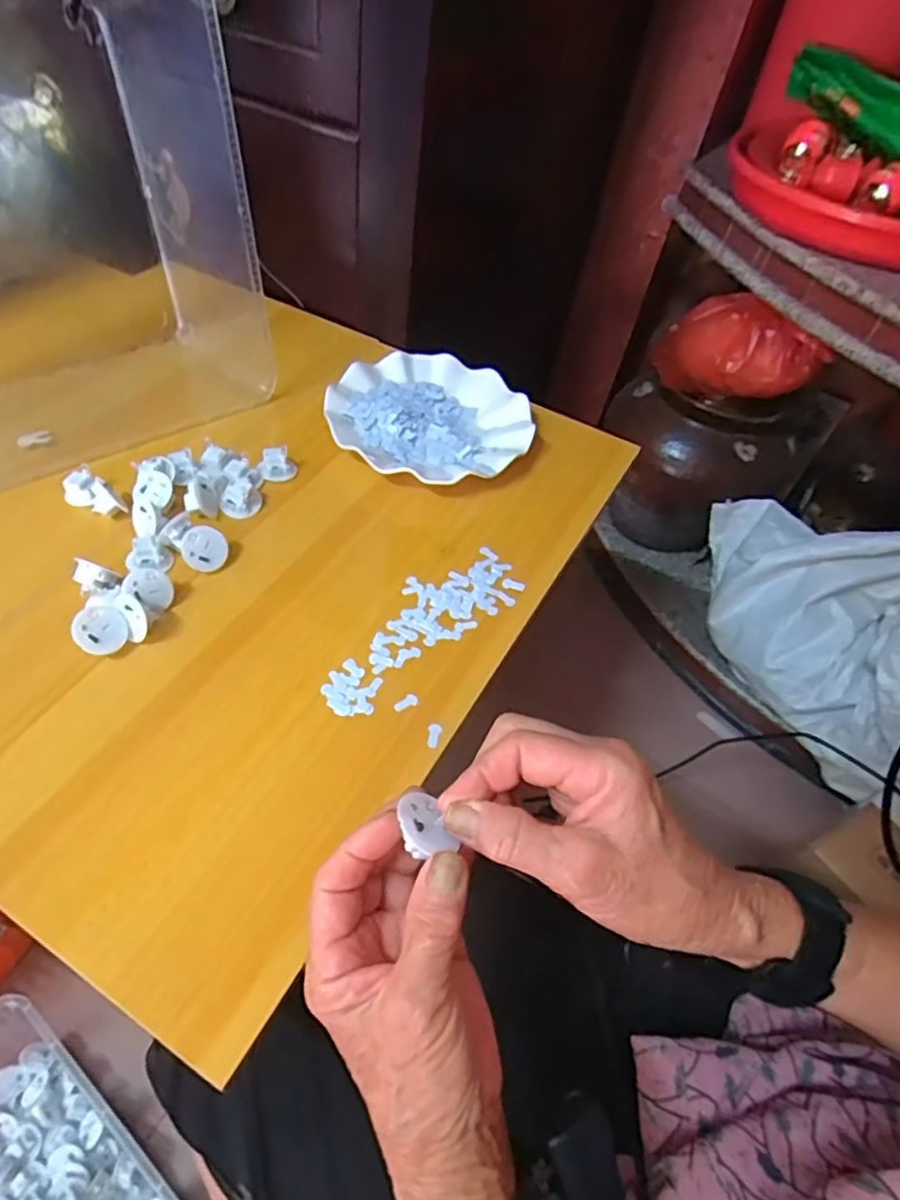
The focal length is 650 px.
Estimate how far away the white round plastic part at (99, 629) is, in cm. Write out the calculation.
Edges: (70, 630), (128, 630)
Real span ≈ 3.8 cm
Span in pixels = 128 − 70 = 58 px
Depth = focal length × real span ÷ span in pixels = 650 × 3.8 ÷ 58 = 42.6 cm
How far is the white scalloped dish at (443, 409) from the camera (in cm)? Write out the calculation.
Edges: (325, 392), (532, 443)
Real span ≈ 19.6 cm
Span in pixels = √((532 − 325)² + (443 − 392)²) = 213 px
Depth = focal length × real span ÷ span in pixels = 650 × 19.6 ÷ 213 = 59.8 cm
